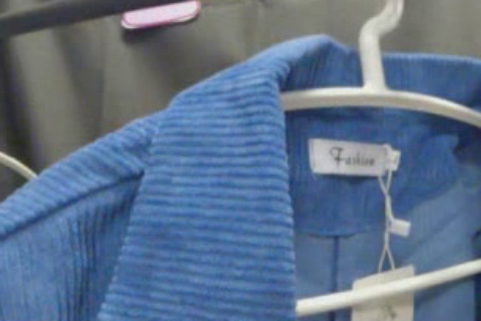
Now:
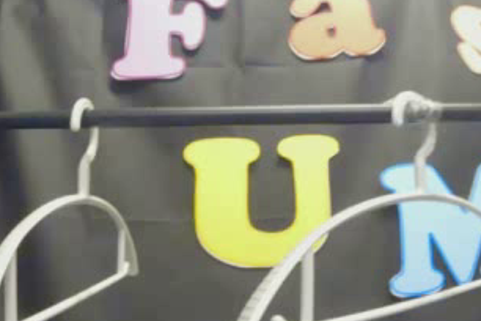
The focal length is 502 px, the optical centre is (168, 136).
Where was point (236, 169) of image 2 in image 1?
hidden
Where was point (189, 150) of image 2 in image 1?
hidden
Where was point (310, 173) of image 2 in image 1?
hidden
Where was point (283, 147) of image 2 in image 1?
hidden
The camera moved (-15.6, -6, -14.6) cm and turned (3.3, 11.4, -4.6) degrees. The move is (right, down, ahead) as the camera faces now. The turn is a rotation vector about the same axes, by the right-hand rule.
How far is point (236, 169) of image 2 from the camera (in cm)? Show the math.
Same point in image 1: hidden, so can't triangulate
Estimated depth ≈ 103.2 cm
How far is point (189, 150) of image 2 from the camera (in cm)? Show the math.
Same point in image 1: hidden, so can't triangulate
Estimated depth ≈ 106.0 cm
